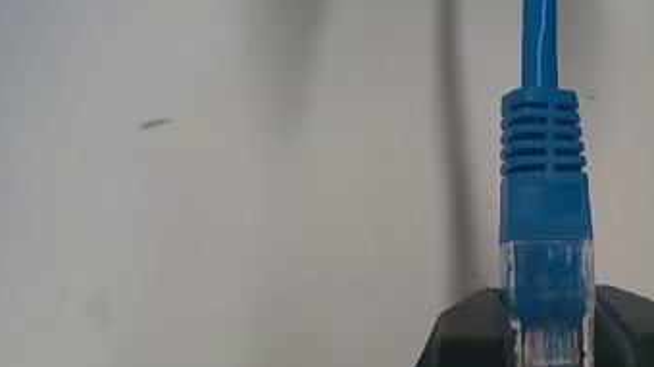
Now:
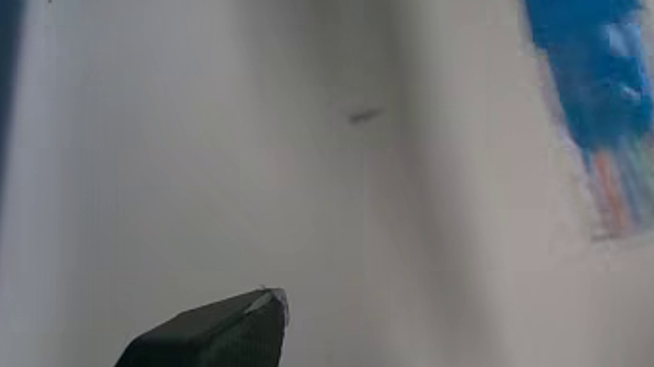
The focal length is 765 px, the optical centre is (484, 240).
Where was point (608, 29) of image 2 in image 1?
moved
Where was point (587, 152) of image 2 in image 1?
moved
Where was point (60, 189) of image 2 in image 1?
out of view
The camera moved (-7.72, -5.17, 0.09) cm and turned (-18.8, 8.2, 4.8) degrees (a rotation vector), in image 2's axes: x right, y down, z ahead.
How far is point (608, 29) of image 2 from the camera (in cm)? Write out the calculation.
Match in image 1: it moved, so can't triangulate
Estimated depth ~ 7.6 cm
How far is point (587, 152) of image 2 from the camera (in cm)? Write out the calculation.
Match in image 1: it moved, so can't triangulate
Estimated depth ~ 7.7 cm
